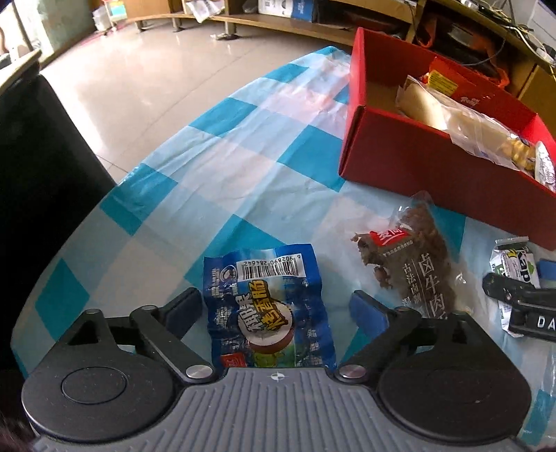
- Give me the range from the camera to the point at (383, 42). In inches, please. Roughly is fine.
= 9
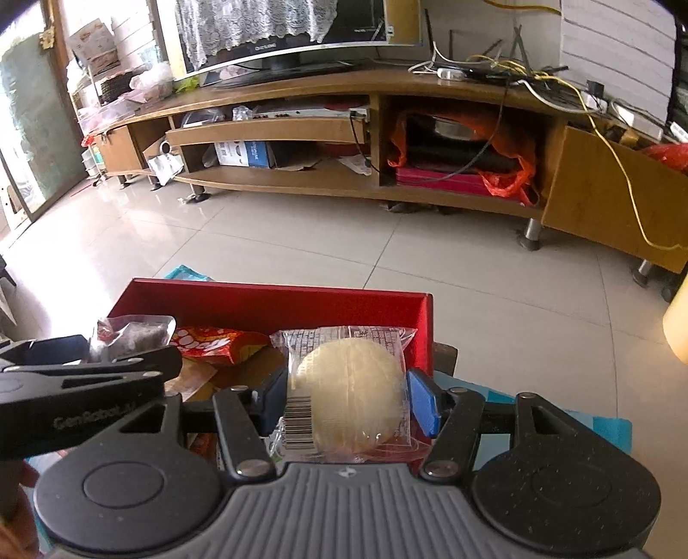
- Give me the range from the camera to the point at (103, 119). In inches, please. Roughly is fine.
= 39
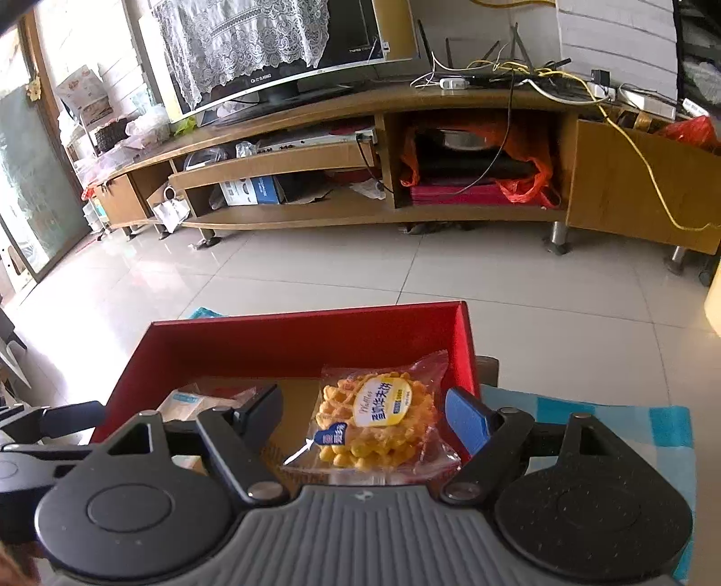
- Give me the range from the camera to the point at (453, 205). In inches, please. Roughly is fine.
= 28
